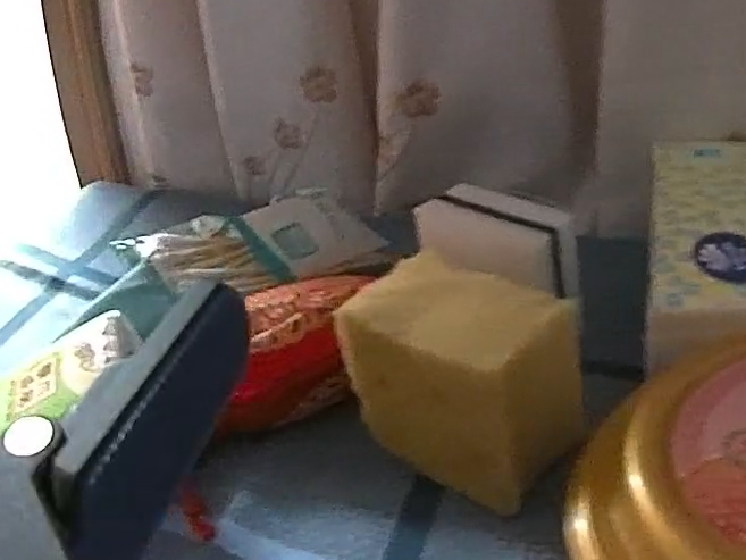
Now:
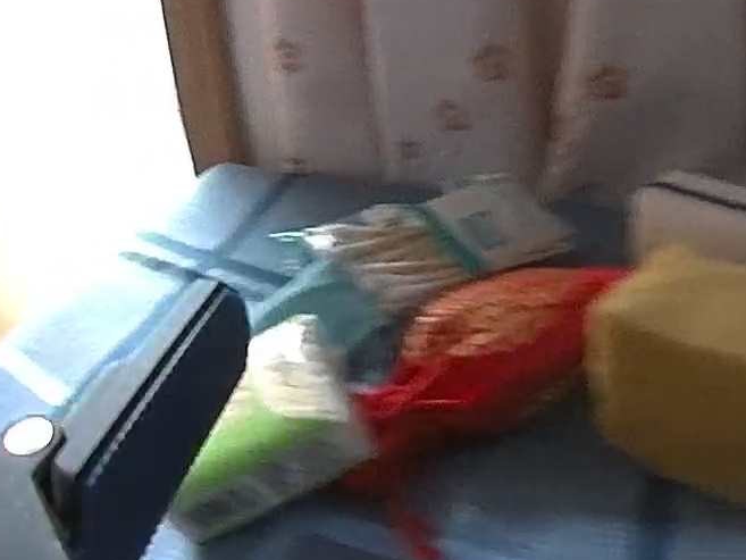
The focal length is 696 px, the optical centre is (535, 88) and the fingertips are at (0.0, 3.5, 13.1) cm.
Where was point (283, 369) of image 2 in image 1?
[87, 357]
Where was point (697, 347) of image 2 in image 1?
[421, 351]
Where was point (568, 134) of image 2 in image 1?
[388, 151]
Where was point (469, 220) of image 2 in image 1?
[282, 231]
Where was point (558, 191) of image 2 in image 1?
[385, 206]
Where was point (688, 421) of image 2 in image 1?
[424, 422]
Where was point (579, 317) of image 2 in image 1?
[333, 320]
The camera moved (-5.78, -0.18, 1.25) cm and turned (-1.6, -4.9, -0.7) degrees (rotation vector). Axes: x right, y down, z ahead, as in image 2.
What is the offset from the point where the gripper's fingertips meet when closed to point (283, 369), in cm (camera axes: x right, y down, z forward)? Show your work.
Match in image 1: (87, 357)
Lens distortion: too large to triangulate
Depth ≈ 18.0 cm
Right of the camera ≈ -7.3 cm
Down from the camera ≈ 8.1 cm
From the fingertips = (right, down, depth) - fingertips = (-7.3, 8.1, 18.0) - (0.0, 3.5, 13.1) = (-7.3, 4.6, 4.9) cm
Between the fingers? no
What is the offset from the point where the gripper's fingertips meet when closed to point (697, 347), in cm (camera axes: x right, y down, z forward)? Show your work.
Match in image 1: (421, 351)
Lens distortion: too large to triangulate
Depth ≈ 16.2 cm
Right of the camera ≈ 4.1 cm
Down from the camera ≈ 6.4 cm
From the fingertips = (right, down, depth) - fingertips = (4.1, 6.4, 16.2) - (0.0, 3.5, 13.1) = (4.1, 2.9, 3.1) cm
Between the fingers? no
